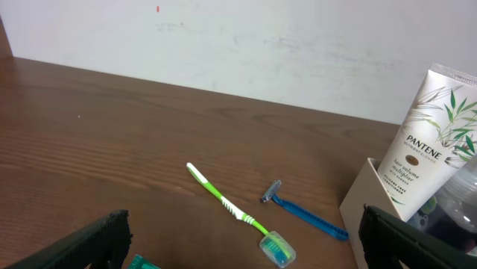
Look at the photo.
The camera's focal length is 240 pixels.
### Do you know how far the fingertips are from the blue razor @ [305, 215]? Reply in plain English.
That's about 25.0 cm.

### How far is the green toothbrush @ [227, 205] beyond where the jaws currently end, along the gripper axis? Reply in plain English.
Close to 16.5 cm.

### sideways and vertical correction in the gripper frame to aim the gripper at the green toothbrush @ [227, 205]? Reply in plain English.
Go 1.6 cm to the left and 14.3 cm down.

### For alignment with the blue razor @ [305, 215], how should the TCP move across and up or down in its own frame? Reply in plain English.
Aligning the claw with the blue razor @ [305, 215] in the tool frame takes 8.6 cm to the right and 16.3 cm down.

